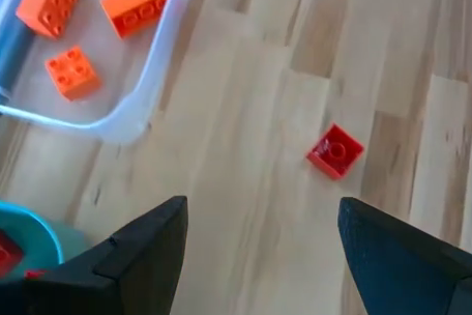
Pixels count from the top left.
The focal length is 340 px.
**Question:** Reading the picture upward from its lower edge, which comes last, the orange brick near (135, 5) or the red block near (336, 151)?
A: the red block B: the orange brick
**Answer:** B

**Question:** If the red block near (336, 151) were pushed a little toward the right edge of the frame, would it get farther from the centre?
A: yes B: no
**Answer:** A

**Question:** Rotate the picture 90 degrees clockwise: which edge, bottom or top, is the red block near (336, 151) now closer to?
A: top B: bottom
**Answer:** B

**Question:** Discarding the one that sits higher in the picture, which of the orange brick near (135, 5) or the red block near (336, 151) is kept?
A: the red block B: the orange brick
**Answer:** A

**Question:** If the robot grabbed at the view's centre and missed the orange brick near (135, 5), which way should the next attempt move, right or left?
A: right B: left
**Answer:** B

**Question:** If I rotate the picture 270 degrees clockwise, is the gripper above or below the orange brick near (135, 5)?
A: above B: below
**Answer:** A

